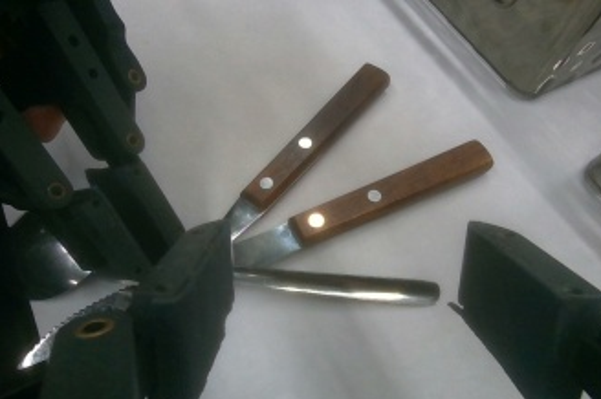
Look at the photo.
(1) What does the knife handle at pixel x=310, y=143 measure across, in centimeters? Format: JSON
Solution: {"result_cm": 1.4}
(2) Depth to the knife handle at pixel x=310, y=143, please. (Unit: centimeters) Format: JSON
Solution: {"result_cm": 17.9}
